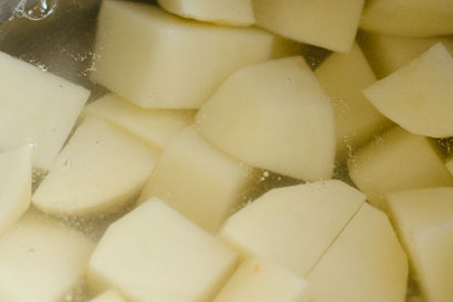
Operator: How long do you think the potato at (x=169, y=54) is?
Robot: 43mm
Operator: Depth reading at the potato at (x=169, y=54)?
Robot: 298mm
